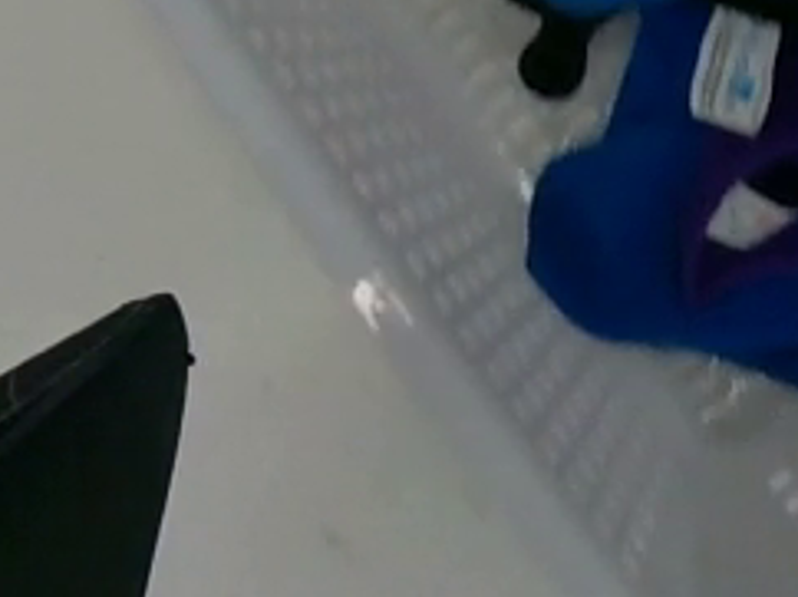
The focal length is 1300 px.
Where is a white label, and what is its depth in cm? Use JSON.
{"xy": [736, 64], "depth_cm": 31.4}
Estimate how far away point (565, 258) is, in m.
0.355
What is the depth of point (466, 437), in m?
0.277
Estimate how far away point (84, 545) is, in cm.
11.3
